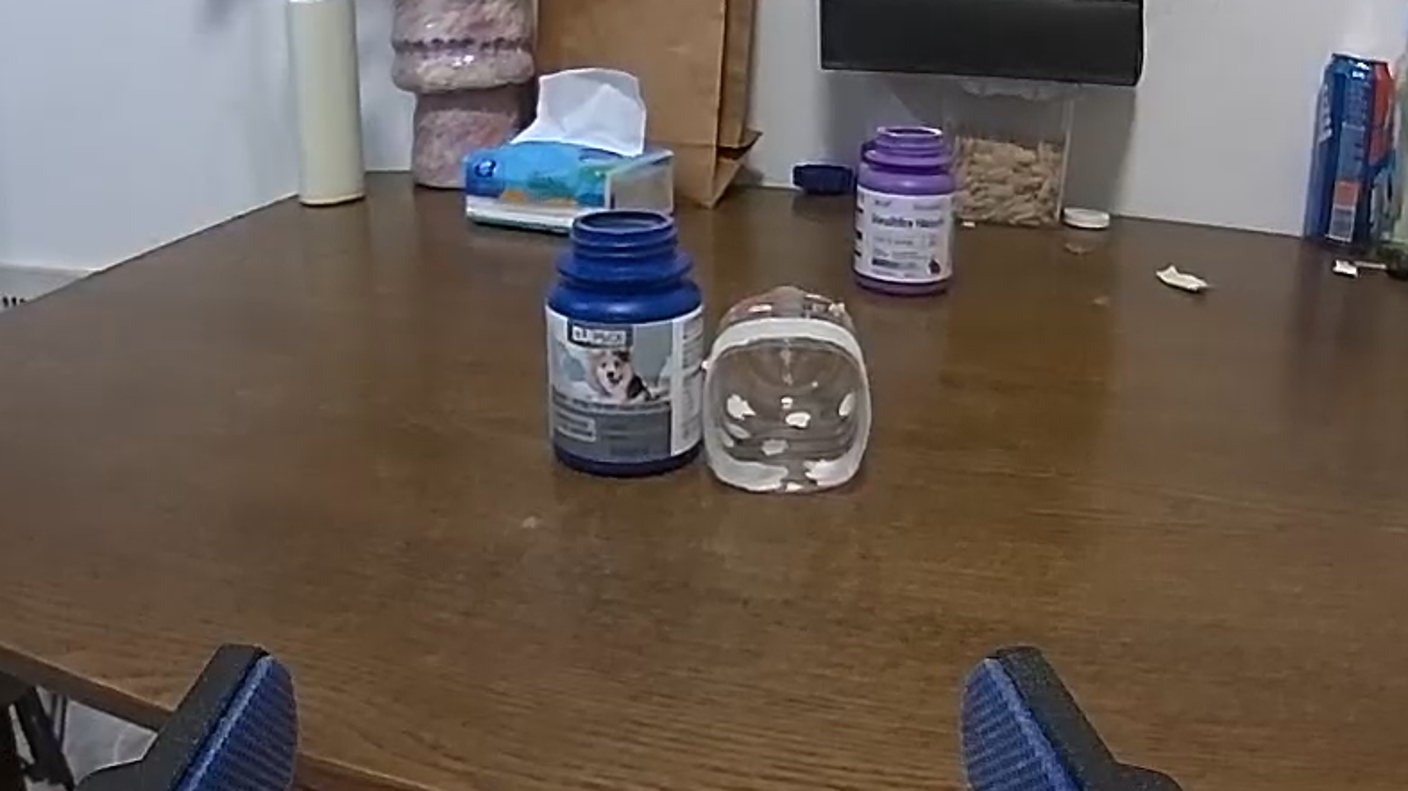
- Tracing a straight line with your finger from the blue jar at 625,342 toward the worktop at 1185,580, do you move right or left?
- right
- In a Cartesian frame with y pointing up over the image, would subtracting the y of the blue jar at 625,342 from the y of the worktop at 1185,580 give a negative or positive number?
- negative
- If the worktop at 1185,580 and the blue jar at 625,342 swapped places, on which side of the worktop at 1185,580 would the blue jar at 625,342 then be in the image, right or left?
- right
